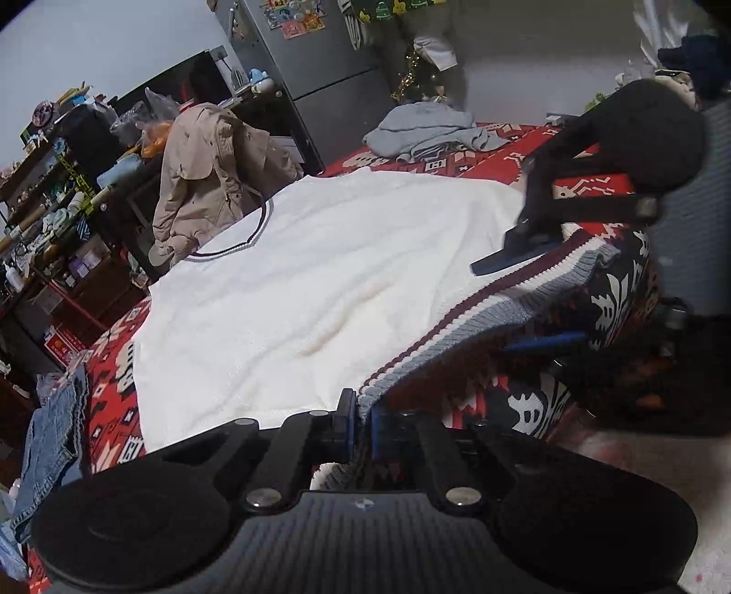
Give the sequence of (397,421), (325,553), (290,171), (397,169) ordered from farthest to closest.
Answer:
(290,171), (397,169), (397,421), (325,553)

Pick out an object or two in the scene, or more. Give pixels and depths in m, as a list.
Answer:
- grey garment (429,130): 0.480 m
- white sweater (320,283): 0.307 m
- bed (456,165): 0.414 m
- grey fridge (320,55): 1.208 m
- beige coat (210,174): 0.849 m

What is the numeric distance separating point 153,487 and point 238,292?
333mm

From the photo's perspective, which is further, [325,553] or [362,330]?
[362,330]

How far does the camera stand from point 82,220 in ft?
3.771

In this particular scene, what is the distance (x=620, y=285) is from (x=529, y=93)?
3.927 ft

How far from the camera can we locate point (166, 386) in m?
0.282

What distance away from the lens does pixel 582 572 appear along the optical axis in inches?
1.32

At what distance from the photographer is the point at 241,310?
1.084 ft

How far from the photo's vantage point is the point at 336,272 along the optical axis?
1.018 feet

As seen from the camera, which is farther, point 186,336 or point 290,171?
point 290,171

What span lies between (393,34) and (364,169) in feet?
3.994

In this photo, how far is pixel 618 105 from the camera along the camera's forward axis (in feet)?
0.262

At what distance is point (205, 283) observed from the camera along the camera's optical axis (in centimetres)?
42.6

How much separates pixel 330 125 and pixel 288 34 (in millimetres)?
520

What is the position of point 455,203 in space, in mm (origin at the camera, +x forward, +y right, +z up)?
(310, 88, 112)

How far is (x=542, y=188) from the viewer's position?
13.0 cm

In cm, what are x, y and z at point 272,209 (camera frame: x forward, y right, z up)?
(54.5, -15.8, 18.7)
